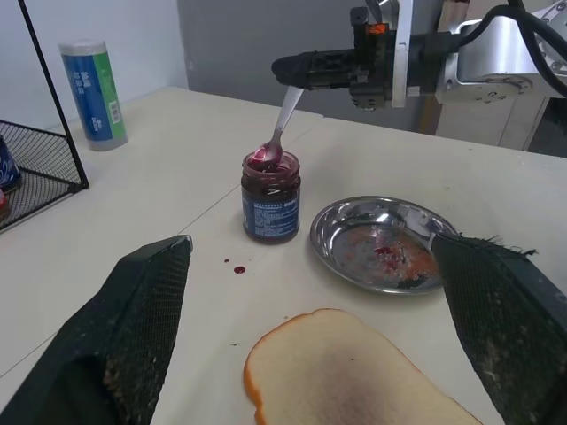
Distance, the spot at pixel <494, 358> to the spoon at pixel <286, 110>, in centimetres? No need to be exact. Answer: 28cm
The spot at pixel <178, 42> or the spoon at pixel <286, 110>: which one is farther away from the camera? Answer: the spot at pixel <178, 42>
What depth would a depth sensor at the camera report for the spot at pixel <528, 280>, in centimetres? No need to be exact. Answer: 7cm
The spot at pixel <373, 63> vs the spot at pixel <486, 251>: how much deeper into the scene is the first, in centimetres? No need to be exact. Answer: 20cm
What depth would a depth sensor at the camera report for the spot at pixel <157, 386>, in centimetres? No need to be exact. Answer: 7cm
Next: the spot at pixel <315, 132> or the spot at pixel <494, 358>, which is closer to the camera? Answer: the spot at pixel <494, 358>
